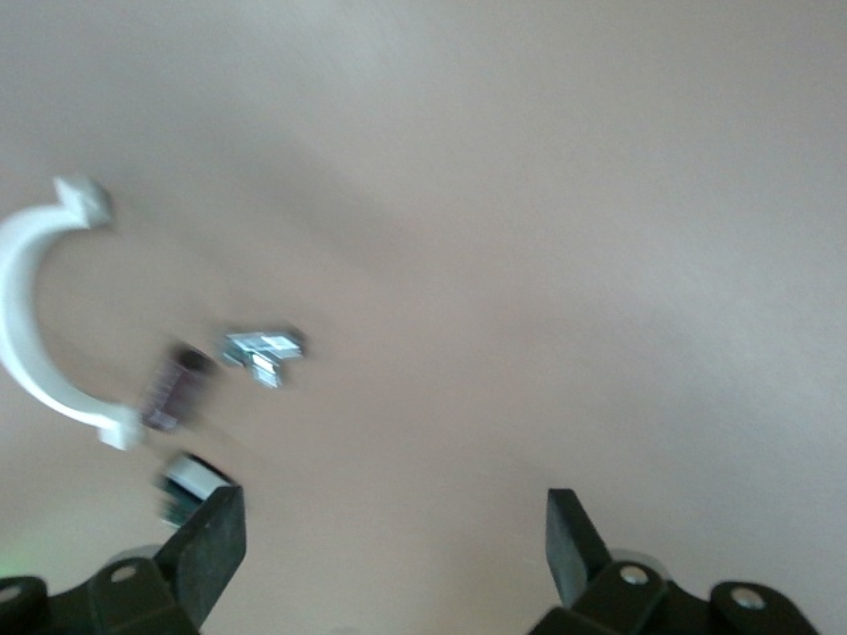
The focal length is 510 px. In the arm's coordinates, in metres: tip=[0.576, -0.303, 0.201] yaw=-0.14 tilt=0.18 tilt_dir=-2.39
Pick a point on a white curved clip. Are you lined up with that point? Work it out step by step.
White curved clip: at (31, 230)
Spot straight below the gripper: (445, 345)
Error right in the image ≈ -0.296 m
Error up in the image ≈ 0.087 m
Image right, in the arm's axes = (cos(yaw), sin(yaw)) = (cos(-0.14), sin(-0.14)) = (0.990, -0.140)
Image up, in the arm's axes = (-sin(yaw), cos(yaw)) = (0.140, 0.990)
Move = error right × image right + error up × image up = -0.296 × (0.990, -0.140) + 0.087 × (0.140, 0.990) = (-0.281, 0.128) m
Goal = tip + move = (0.576, -0.303) + (-0.281, 0.128) = (0.295, -0.175) m
Length of the move = √((-0.281)² + 0.128²) = 0.309 m
Lined up (within 0.02 m)? 0.309 ≥ 0.02, so no
